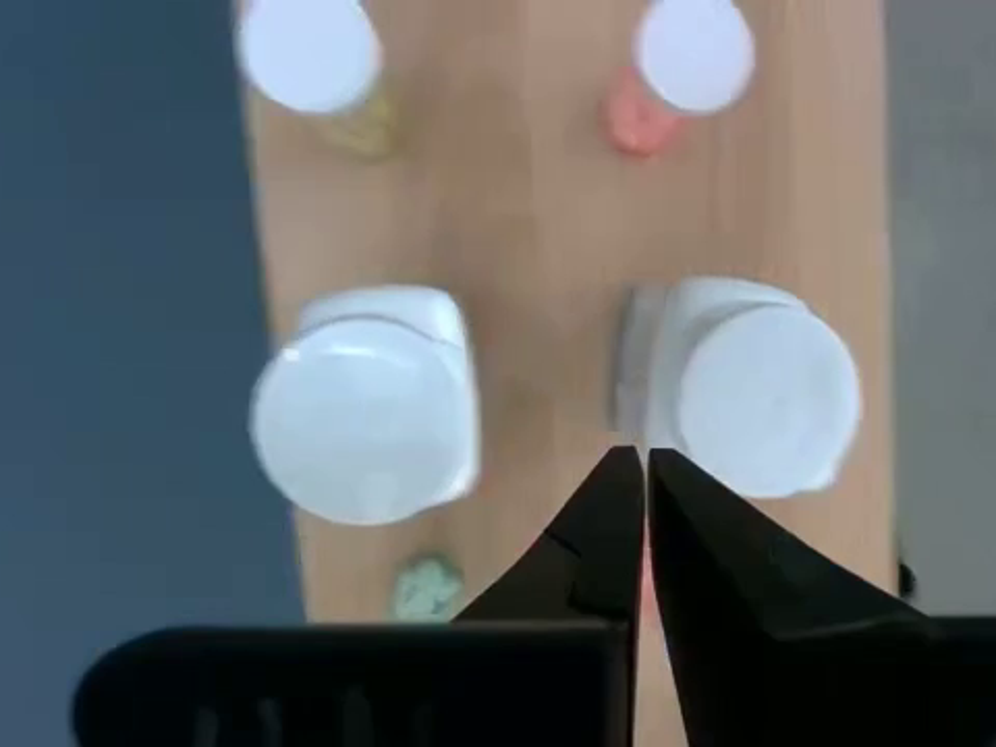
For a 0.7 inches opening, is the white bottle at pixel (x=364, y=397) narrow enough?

no

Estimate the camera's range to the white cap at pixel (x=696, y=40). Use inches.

6 inches

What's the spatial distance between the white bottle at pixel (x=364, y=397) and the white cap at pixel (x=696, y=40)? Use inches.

4 inches

